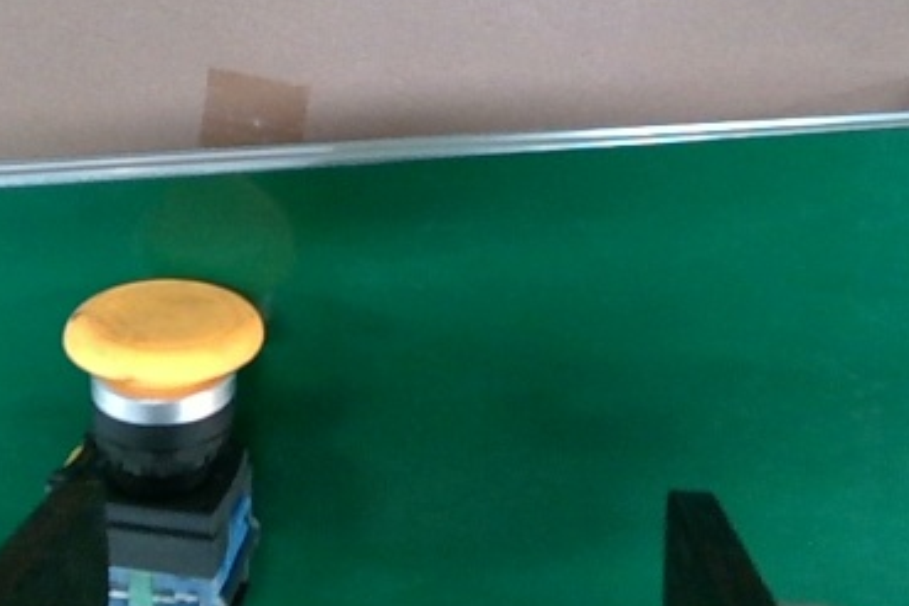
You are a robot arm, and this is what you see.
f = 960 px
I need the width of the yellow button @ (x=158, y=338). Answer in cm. About 3.8 cm across.
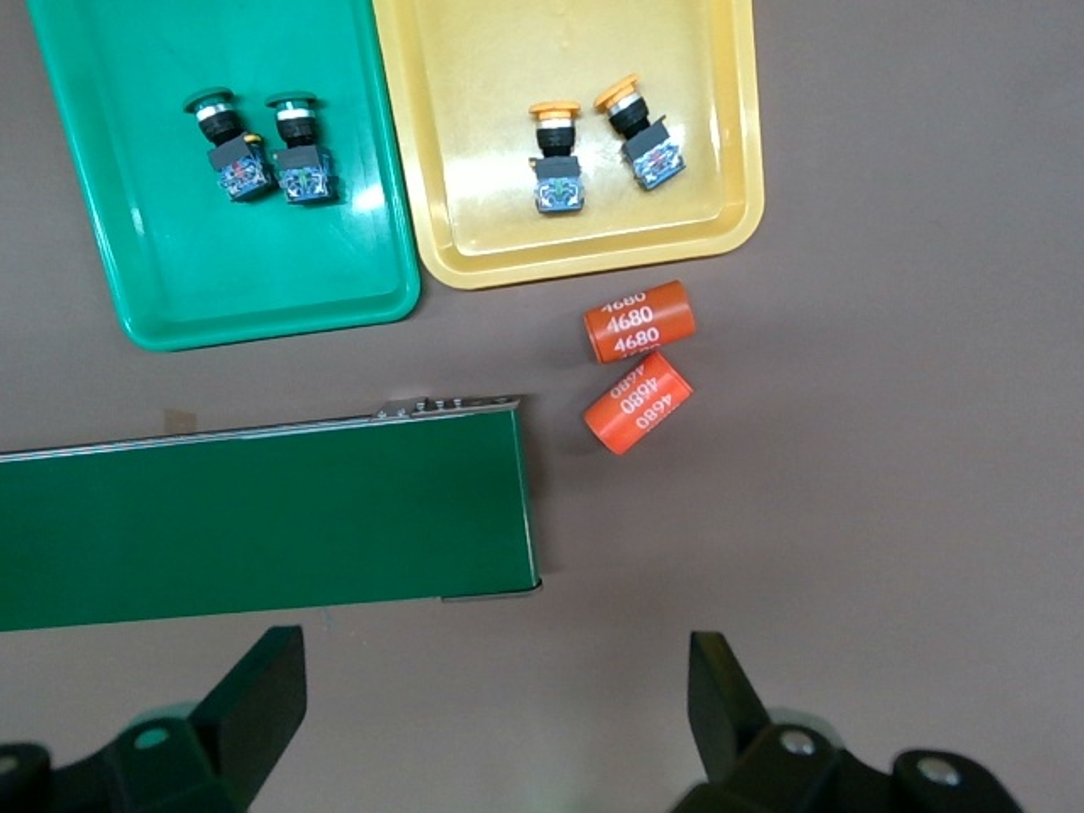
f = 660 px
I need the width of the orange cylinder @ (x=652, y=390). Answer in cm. About 4.5 cm across.
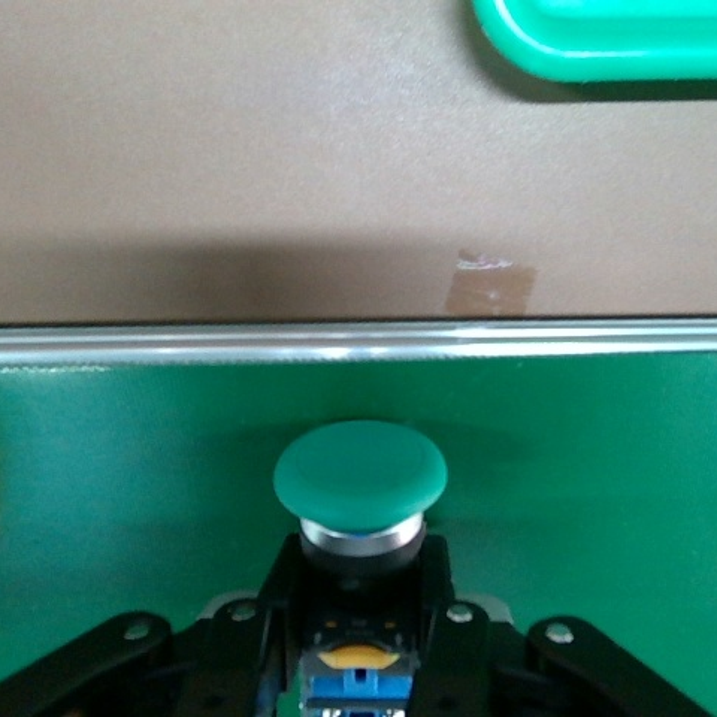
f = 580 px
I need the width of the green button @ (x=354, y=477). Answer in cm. About 3.9 cm across.
